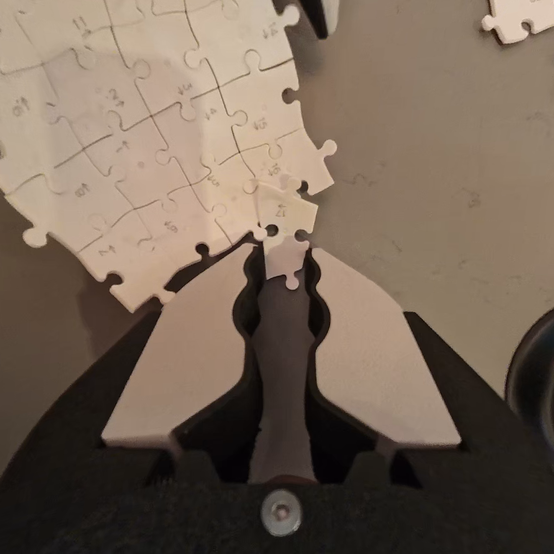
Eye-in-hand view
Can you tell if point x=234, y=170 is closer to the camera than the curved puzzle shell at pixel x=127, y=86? No.
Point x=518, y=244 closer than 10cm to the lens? No.
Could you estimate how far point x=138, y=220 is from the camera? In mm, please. 121mm.
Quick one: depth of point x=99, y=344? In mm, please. 145mm.
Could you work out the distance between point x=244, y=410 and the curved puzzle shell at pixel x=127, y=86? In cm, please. 10cm.
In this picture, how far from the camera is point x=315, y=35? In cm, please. 14cm.
